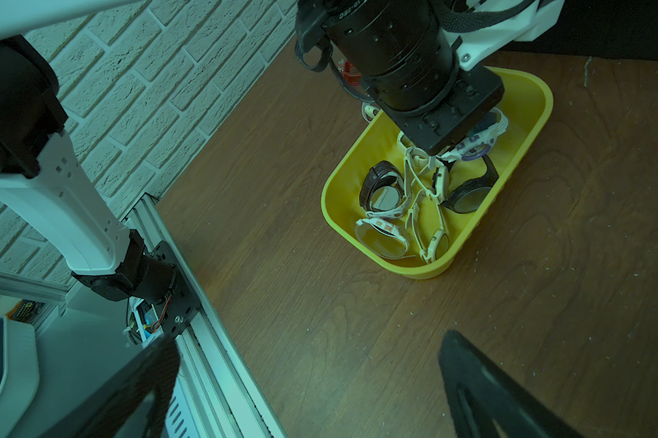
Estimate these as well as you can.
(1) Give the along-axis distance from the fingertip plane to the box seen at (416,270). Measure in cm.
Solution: 12.5 centimetres.
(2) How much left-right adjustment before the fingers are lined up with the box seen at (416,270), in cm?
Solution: Right 9.1 centimetres.
